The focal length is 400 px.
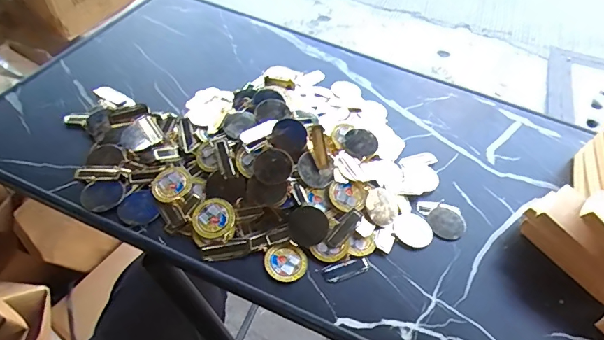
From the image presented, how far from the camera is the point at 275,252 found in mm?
359

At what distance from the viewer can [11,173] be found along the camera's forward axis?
388 millimetres

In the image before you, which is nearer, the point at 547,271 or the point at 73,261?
the point at 547,271

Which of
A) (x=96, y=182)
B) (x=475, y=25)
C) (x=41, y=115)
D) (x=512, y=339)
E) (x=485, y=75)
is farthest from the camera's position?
(x=475, y=25)

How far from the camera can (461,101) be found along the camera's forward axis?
1.769 feet

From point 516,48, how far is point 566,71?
0.25m

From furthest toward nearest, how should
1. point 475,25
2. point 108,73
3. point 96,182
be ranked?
point 475,25 → point 108,73 → point 96,182

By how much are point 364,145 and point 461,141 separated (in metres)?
0.14

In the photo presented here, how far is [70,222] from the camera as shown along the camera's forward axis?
2.511 feet

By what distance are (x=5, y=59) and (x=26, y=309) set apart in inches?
24.45

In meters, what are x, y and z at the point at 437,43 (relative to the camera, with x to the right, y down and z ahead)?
(0.672, -0.623, 1.985)

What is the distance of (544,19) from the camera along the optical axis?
210.2 centimetres

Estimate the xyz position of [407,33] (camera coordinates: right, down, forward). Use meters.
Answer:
(0.530, -0.684, 2.022)

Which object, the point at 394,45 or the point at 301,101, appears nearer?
the point at 301,101

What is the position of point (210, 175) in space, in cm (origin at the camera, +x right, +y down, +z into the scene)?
(-8.8, 0.5, 38.8)

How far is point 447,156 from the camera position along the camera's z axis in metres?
0.47

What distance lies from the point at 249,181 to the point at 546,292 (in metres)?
0.29

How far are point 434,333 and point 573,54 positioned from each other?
7.138 ft

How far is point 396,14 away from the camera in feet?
6.94

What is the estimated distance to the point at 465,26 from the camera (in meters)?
2.09

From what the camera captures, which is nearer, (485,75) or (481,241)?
(481,241)

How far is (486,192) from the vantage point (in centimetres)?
44.2

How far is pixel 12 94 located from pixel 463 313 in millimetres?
512
